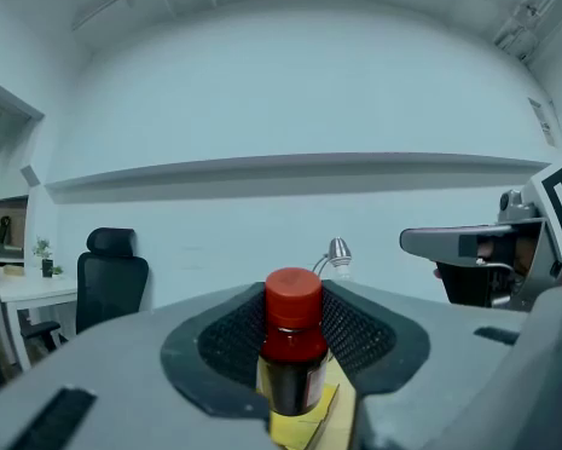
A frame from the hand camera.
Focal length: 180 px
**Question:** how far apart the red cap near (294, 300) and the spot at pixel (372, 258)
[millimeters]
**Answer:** Approximately 919 millimeters.

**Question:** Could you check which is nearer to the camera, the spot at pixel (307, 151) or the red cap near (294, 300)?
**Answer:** I'd say the red cap near (294, 300).

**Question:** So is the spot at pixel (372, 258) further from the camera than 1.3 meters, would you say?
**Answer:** No

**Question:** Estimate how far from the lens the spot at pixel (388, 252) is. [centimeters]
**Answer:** It's about 87.2 centimeters away.

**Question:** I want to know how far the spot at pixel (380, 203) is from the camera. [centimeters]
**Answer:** Close to 89.1 centimeters.

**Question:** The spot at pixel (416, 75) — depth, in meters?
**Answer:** Around 0.750 meters.

